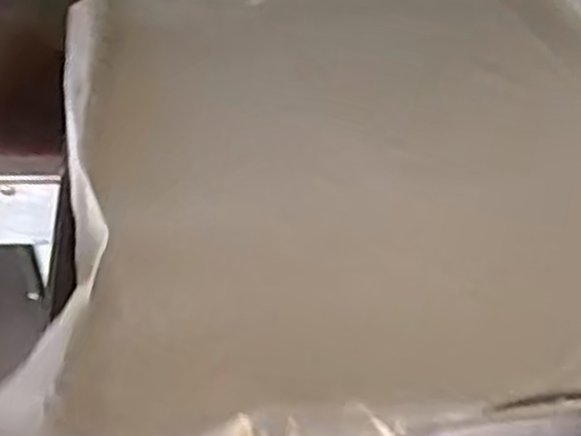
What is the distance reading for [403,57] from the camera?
24.40 inches

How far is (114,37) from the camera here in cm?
63.5

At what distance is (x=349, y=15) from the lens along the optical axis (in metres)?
0.674

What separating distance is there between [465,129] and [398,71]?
0.080 meters

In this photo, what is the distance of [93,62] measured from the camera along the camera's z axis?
59.9 cm

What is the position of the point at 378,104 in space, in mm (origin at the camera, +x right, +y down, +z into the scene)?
(62, -80, 570)

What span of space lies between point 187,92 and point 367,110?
12.7 centimetres

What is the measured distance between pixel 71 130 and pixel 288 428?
25.7 centimetres

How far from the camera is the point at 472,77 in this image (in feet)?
1.933

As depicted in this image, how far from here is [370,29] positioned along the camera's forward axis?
657 millimetres

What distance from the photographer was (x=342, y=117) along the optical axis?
1.835ft

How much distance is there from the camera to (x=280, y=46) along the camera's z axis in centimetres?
63.4

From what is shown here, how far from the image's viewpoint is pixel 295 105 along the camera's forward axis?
22.43 inches

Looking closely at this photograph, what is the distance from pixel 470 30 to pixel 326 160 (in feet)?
0.670

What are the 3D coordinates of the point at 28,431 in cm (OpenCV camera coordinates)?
(-10.6, 8.6, 33.5)

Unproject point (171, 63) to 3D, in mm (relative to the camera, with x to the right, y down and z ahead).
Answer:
(-88, -115, 606)
